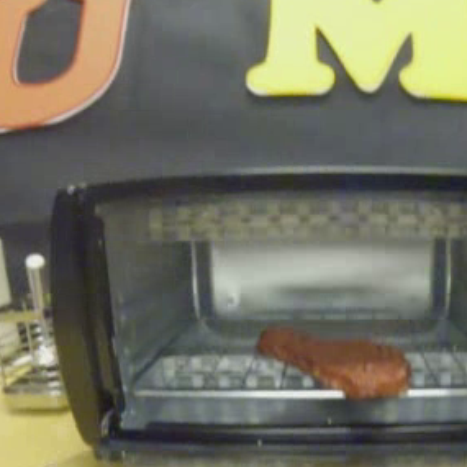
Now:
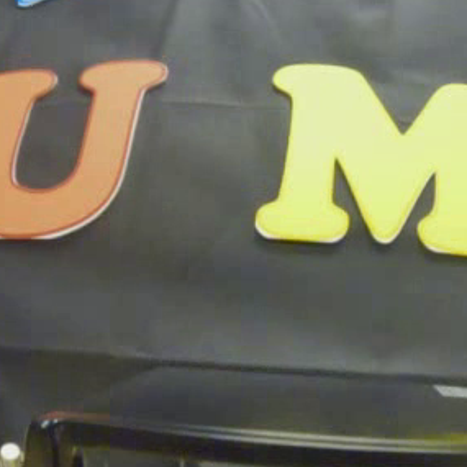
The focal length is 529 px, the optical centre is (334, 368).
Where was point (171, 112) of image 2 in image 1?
[158, 5]
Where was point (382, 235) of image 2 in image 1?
[367, 85]
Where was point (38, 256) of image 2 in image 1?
[45, 141]
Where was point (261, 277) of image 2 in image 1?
[257, 131]
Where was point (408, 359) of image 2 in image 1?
hidden
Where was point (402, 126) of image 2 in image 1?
out of view
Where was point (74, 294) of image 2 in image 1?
[84, 167]
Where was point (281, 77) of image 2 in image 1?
out of view
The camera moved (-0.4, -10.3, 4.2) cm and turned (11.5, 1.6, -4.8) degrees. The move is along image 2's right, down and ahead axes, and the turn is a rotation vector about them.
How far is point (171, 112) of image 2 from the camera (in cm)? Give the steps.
In image 1: (158, 5)
Lens distortion: too large to triangulate
Estimated depth ~ 58.9 cm
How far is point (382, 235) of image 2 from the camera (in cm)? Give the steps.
In image 1: (367, 85)
Lens distortion: too large to triangulate
Estimated depth ~ 62.7 cm
